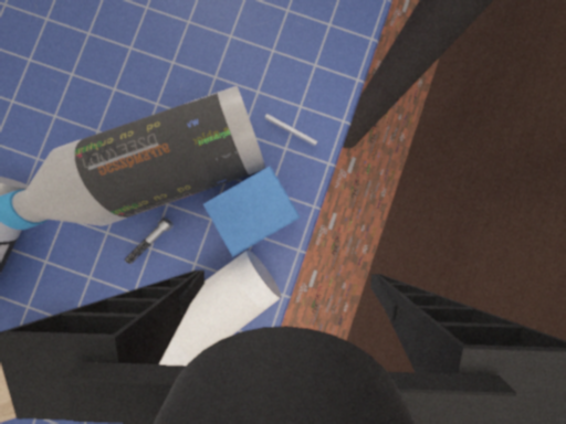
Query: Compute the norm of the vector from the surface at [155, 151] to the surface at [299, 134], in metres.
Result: 0.124
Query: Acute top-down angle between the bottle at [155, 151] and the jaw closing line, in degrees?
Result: 21
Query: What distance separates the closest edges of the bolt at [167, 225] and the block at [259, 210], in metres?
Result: 0.046
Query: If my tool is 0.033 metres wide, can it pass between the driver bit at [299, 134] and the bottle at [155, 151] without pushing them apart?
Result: no
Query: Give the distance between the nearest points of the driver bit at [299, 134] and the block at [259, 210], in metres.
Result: 0.048
